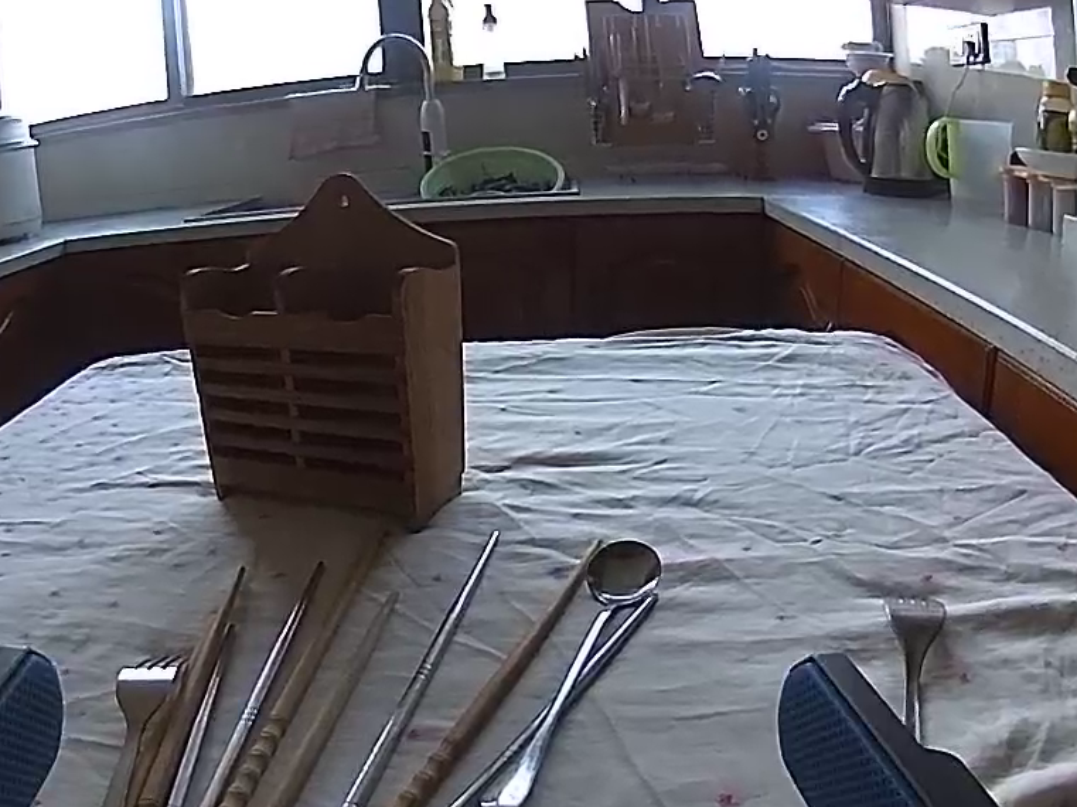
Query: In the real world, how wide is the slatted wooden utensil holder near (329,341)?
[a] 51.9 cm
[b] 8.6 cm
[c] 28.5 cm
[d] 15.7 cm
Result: d
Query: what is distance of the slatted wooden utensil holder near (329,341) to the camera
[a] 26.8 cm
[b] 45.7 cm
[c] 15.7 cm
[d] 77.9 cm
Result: b
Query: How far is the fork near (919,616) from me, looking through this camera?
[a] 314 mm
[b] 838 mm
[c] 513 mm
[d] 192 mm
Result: a
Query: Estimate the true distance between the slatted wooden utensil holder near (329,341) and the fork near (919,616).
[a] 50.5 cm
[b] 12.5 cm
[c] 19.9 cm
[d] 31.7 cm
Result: d
